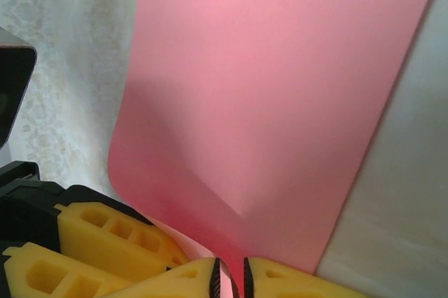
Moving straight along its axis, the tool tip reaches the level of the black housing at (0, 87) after 1.0 in.
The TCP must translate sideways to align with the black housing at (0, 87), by 2.8 in left.
